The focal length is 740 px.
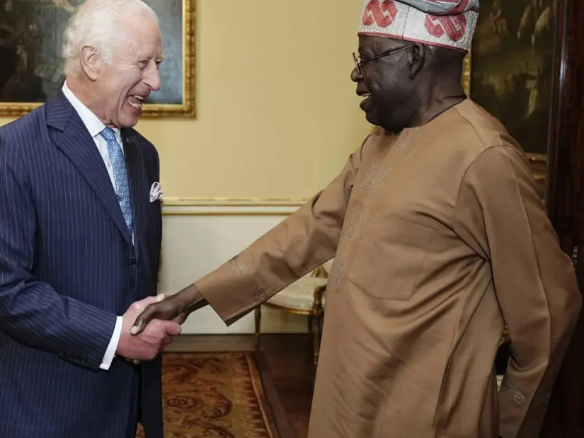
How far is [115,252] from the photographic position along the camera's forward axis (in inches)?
70.7

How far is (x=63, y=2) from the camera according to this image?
501cm

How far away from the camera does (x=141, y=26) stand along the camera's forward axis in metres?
1.85

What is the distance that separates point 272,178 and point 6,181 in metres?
3.79

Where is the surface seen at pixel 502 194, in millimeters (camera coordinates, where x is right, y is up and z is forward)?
(433, 51, 1563)

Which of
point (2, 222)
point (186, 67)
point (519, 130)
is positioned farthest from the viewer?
point (186, 67)

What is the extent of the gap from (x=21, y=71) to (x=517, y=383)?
170 inches

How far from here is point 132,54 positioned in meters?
1.85

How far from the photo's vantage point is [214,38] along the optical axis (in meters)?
5.18

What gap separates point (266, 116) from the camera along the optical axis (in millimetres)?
5305

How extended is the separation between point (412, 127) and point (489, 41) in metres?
3.28

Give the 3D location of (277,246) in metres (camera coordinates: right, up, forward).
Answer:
(-0.04, -0.08, 2.04)

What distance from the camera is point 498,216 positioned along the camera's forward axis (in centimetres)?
157

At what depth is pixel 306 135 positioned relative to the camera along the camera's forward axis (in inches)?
211

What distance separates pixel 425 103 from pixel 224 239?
3795 millimetres

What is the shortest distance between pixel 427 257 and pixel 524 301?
0.23 m

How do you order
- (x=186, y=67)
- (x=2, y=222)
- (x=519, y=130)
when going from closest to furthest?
1. (x=2, y=222)
2. (x=519, y=130)
3. (x=186, y=67)

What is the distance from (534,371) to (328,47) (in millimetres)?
3889

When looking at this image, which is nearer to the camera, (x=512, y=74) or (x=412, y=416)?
(x=412, y=416)

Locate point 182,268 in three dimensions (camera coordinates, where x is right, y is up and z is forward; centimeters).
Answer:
(-80, -36, 536)

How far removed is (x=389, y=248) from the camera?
1647 mm

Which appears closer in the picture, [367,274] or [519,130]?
[367,274]

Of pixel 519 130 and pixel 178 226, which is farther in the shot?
pixel 178 226
